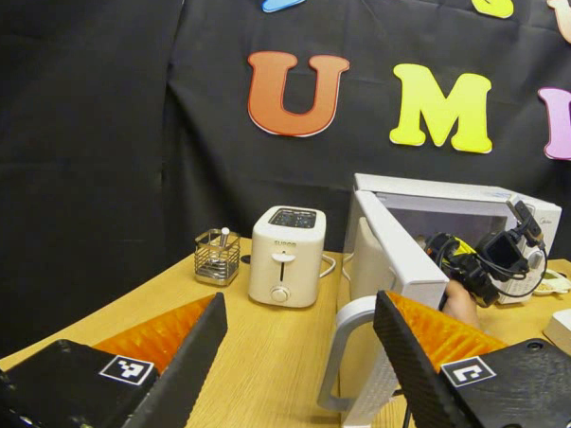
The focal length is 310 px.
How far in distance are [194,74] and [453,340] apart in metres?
0.94

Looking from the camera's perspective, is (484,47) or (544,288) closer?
(544,288)

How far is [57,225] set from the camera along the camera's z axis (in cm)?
60.3

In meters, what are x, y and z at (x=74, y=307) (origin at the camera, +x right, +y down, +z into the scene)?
(-0.592, 0.325, 0.665)

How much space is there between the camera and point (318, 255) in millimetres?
473

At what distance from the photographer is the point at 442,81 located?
745 millimetres

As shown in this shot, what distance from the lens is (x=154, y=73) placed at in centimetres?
73.2

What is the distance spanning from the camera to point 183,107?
820 millimetres

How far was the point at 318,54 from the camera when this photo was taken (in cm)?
78.2

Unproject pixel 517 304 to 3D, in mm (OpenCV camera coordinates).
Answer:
(442, 227, 445)

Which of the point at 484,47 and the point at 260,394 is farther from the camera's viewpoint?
the point at 484,47

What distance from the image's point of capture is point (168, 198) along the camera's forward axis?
35.94 inches

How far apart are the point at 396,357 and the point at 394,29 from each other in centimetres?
98.3

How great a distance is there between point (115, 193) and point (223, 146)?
0.35m

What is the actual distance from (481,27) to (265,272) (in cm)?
105.2

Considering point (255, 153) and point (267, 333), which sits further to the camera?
point (255, 153)

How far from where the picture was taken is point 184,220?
0.93 meters
